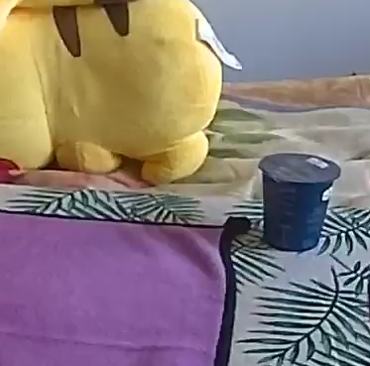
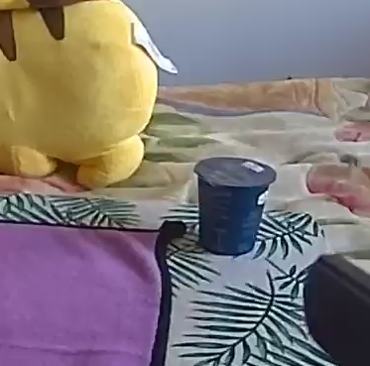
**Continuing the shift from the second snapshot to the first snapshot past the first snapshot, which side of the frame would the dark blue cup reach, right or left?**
right

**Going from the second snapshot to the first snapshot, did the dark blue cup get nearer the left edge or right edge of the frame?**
right edge

